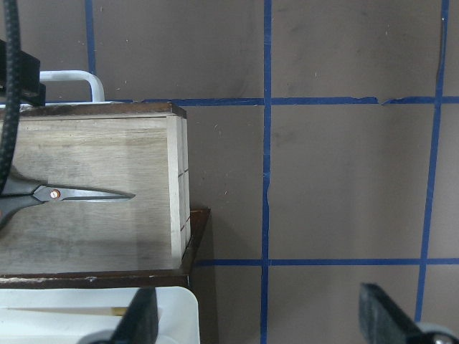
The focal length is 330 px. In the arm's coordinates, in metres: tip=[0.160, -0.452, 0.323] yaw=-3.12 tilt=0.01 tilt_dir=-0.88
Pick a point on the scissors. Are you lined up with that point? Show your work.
Scissors: pixel (64, 194)
Going straight down, the gripper lands at: (243, 191)
Gap right in the picture ≈ -0.158 m
Gap up in the picture ≈ 0.030 m
Picture right, in the arm's axes = (cos(yaw), sin(yaw)) = (cos(-3.12), sin(-3.12)) = (-1.000, -0.022)
Picture up, in the arm's axes = (-sin(yaw), cos(yaw)) = (0.022, -1.000)
Move = gap right × picture right + gap up × picture up = -0.158 × (-1.000, -0.022) + 0.030 × (0.022, -1.000) = (0.159, -0.027) m
New position = tip + move = (0.160, -0.452) + (0.159, -0.027) = (0.319, -0.479) m
Distance to move = √(0.159² + (-0.027)²) = 0.161 m
Lined up (within 0.02 m)? 0.161 ≥ 0.02, so no
